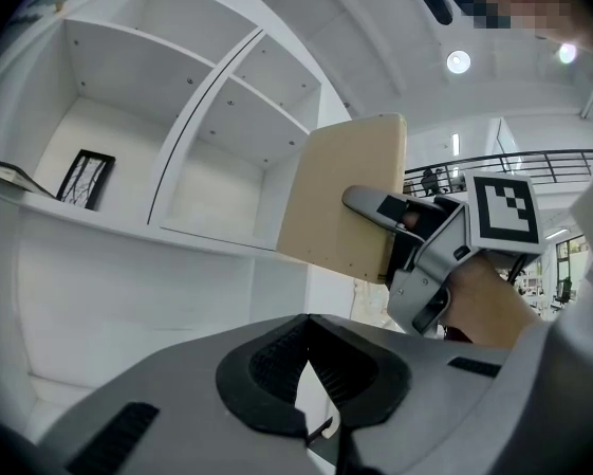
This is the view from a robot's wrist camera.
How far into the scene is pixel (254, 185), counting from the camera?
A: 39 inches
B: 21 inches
B
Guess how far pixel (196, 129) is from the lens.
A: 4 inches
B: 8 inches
B
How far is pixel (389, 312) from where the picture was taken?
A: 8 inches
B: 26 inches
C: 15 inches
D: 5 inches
D
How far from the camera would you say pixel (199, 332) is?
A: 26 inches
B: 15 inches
B
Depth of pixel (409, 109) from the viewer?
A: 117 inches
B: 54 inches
A
